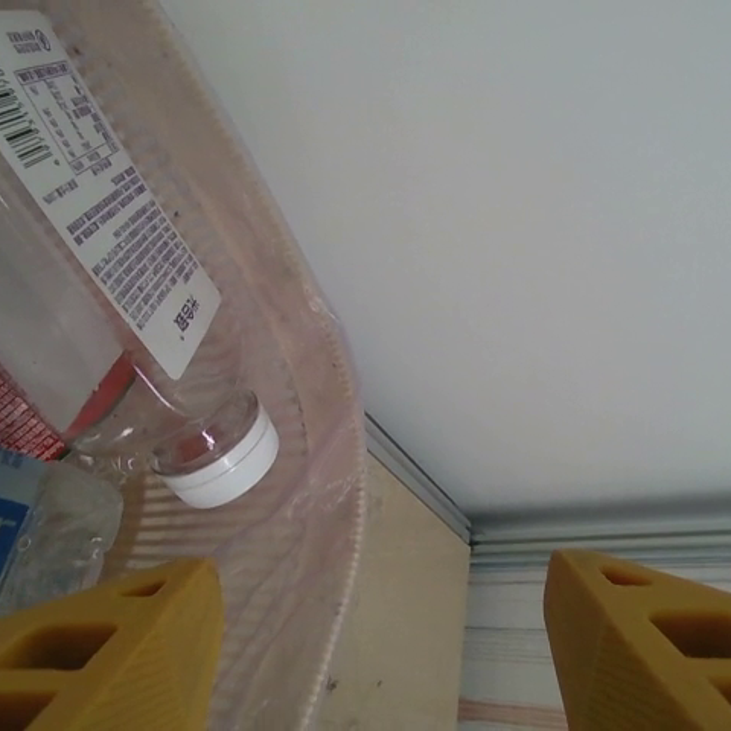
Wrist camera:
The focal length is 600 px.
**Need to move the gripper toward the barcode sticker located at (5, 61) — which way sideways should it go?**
left

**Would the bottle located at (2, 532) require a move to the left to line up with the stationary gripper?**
Nope.

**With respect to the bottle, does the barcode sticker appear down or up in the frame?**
up

